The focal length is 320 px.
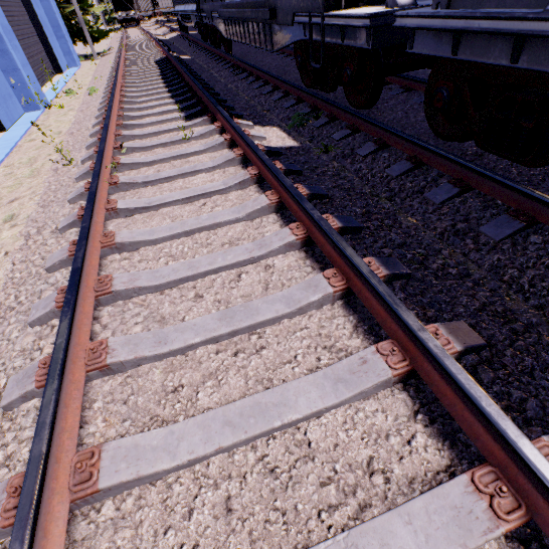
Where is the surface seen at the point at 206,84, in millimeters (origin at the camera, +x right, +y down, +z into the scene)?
(-1946, -5434, 9335)

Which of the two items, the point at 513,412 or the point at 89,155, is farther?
the point at 89,155

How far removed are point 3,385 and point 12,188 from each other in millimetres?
4347

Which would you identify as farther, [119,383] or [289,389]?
[119,383]

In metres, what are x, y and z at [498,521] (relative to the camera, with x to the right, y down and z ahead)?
(0.92, 1.02, 1.31)

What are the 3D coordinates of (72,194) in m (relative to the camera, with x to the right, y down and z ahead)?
(-2.72, -1.08, 4.35)

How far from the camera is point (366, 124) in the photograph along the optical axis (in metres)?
5.08

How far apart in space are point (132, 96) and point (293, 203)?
8.06m

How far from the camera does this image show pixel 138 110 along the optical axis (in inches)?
309

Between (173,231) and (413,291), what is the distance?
2389mm

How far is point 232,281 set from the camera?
2.85 metres

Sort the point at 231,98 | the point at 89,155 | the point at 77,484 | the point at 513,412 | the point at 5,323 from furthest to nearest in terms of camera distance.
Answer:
the point at 231,98 → the point at 89,155 → the point at 5,323 → the point at 513,412 → the point at 77,484

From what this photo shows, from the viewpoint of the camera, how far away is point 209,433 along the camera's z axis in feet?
5.77

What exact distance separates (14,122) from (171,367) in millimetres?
9951

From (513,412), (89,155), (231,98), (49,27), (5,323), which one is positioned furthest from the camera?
(49,27)

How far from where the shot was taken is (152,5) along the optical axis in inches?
2429

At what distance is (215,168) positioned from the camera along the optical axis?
466cm

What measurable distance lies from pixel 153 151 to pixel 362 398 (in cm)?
537

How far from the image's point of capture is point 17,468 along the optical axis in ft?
5.79

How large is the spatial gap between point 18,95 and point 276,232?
412 inches

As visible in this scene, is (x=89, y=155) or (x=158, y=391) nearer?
(x=158, y=391)

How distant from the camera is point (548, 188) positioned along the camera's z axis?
338cm

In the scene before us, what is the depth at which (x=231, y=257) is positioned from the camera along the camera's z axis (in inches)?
116
